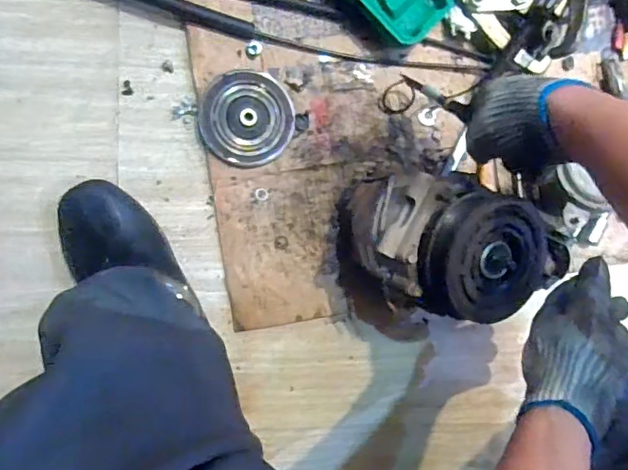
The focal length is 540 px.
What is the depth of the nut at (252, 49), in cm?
59.8
